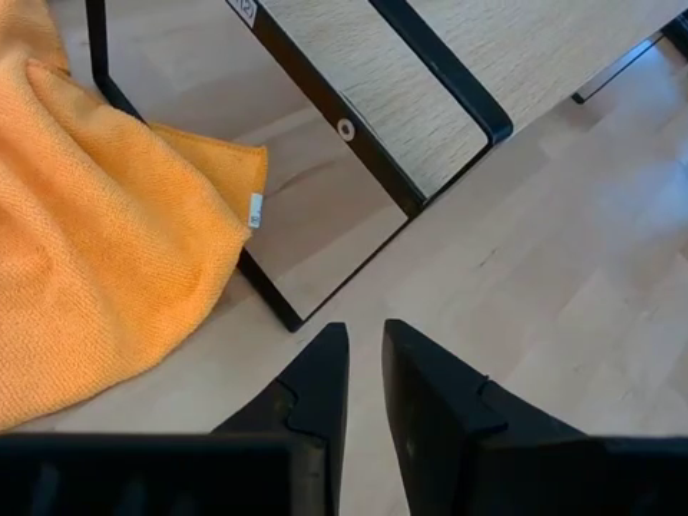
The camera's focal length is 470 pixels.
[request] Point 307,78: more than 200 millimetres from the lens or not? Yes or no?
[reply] no
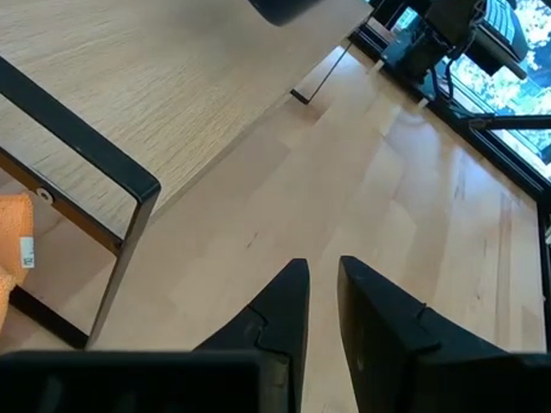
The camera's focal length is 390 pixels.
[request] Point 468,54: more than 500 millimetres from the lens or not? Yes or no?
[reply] yes
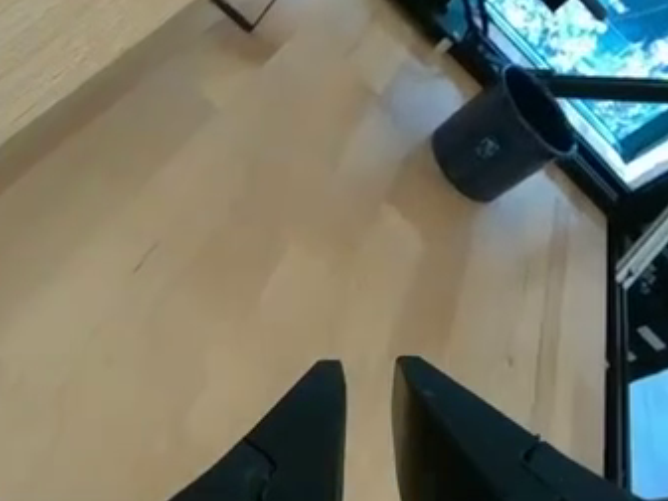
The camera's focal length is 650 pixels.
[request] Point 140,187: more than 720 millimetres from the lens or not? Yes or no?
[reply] no
